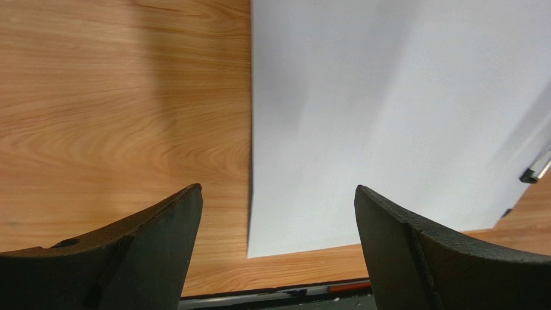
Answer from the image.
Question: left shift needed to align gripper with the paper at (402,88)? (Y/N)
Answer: N.

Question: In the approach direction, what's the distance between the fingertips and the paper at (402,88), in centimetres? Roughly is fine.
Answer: 8

